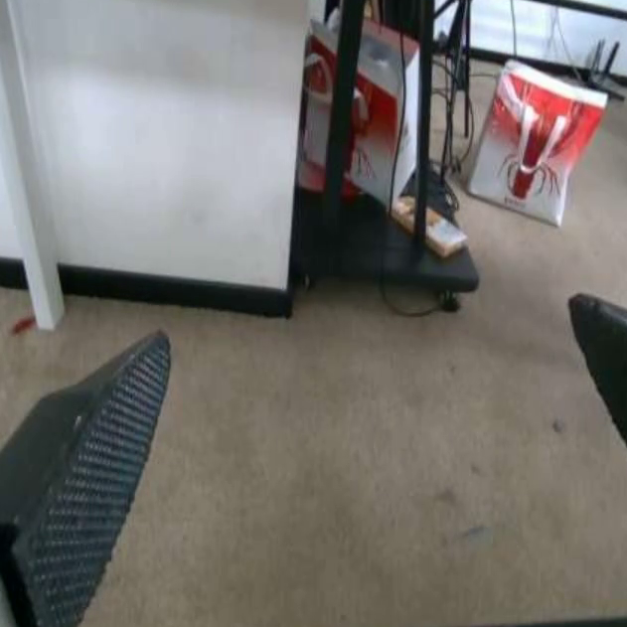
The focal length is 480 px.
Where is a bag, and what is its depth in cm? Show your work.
Position in the image: (543, 120)
Endpoints: (486, 125), (578, 159)
Size in pixels = sqrt((578 - 486)^2 + (159 - 125)^2) = 98 px
True size ≈ 26.5 cm
Depth = focal length * true size / size in pixels = 480 * 26.5 / 98 = 129.8 cm
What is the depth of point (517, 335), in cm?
105.9
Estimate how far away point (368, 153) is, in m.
1.077
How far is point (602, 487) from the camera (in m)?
0.815
